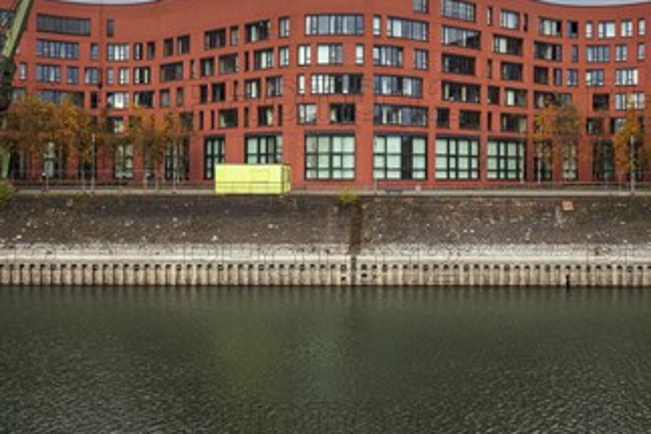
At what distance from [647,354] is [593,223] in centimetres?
2593

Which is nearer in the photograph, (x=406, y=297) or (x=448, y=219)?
(x=406, y=297)

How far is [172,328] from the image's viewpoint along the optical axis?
46522 mm

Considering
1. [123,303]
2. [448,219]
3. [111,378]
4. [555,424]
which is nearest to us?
[555,424]

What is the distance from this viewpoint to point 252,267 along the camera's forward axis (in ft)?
199

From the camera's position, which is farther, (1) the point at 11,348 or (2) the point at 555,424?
(1) the point at 11,348

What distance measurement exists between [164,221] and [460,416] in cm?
4006

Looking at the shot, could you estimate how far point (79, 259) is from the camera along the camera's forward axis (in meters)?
61.9

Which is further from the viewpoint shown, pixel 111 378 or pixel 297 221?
pixel 297 221

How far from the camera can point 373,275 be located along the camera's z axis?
6008 centimetres

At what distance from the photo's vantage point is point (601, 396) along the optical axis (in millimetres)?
33242

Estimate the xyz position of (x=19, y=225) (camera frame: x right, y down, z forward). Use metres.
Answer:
(-22.66, 0.53, 67.57)

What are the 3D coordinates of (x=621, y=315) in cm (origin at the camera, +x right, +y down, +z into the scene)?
(1623, 541, 4810)

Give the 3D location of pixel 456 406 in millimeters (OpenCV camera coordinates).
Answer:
(4761, 6836, 32380)

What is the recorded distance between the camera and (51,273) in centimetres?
6179

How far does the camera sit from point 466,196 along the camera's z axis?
6894 centimetres

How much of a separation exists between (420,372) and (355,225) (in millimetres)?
29547

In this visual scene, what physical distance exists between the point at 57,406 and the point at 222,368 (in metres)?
7.48

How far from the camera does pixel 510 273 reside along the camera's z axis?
193 feet

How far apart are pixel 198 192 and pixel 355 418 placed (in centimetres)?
4380

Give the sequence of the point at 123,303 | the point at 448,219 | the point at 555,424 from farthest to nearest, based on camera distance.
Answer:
the point at 448,219 > the point at 123,303 > the point at 555,424

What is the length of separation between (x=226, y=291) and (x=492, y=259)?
17.8 meters

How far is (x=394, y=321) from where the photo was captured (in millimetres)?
47393
